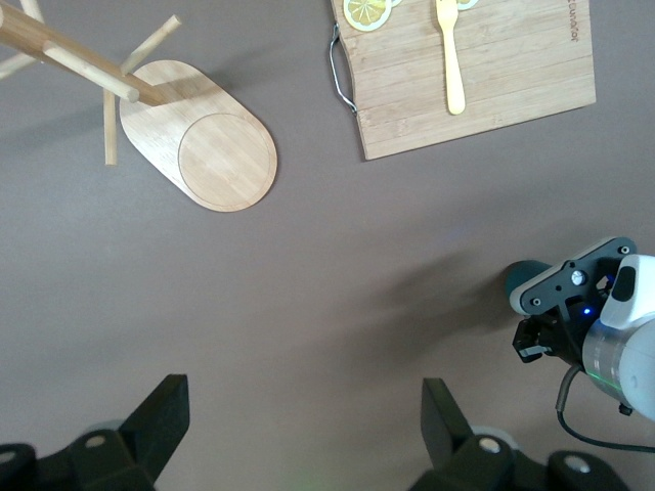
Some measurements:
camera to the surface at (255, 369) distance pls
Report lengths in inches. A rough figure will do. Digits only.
24
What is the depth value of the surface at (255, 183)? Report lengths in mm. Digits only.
534
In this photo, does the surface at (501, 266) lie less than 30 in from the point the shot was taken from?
yes
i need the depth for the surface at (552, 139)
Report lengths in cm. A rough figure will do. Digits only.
56
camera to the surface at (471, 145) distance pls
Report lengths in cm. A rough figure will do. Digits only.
56
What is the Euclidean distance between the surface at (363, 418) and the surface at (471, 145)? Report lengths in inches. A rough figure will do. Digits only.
18
